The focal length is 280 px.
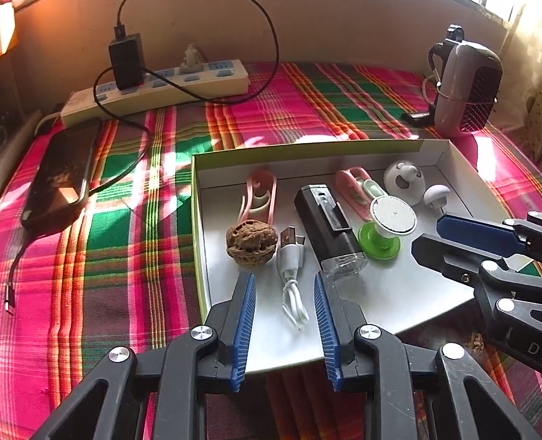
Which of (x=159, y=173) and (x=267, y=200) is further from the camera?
(x=159, y=173)

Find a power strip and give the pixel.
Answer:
(158, 91)

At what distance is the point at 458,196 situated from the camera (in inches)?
8.88

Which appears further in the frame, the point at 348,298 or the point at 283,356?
the point at 348,298

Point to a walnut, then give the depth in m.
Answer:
(250, 243), 0.155 m

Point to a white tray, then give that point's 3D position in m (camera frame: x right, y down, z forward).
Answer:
[326, 164], at (0.045, -0.045, 0.219)

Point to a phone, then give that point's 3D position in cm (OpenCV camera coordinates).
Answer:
[60, 174], at (-20.4, -4.1, 20.7)

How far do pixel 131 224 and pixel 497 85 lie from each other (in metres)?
0.451

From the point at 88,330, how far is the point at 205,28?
41.8 cm

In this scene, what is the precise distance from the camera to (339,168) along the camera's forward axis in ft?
0.737

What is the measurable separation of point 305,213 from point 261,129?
12.7 centimetres

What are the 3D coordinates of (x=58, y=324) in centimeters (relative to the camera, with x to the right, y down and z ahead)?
(-14.5, 7.2, 13.6)

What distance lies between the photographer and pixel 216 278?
0.546 feet

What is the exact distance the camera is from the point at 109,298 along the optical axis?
6.04 inches

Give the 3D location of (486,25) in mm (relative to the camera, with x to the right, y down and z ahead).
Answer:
(502, -455, 372)

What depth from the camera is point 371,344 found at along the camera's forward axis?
0.237 ft

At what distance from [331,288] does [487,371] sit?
0.484ft

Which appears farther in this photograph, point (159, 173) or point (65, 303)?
point (159, 173)

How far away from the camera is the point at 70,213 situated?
0.185 m

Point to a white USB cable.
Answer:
(293,281)

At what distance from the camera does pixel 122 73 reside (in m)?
0.272

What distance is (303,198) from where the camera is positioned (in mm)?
188
